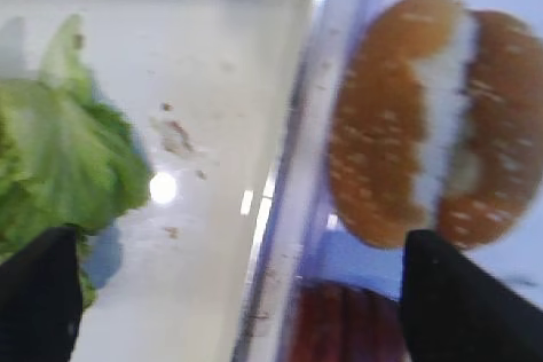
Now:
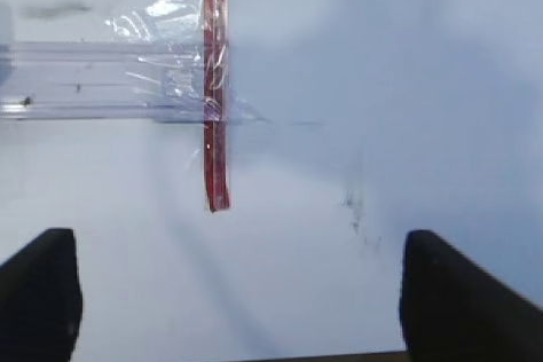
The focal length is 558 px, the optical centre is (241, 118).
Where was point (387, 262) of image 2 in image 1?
out of view
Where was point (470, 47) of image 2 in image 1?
out of view
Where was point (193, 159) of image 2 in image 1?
out of view
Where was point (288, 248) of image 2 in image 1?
out of view
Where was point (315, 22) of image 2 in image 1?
out of view
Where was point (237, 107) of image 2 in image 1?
out of view
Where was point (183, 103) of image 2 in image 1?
out of view
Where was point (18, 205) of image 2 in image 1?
out of view
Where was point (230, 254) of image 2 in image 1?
out of view
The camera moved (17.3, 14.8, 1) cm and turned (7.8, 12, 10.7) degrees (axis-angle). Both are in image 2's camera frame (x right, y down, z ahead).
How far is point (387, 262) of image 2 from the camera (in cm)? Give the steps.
In image 1: out of view, so can't triangulate
Depth by eye: about 28.8 cm
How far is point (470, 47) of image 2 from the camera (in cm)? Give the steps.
In image 1: out of view, so can't triangulate
Depth by eye: about 29.4 cm
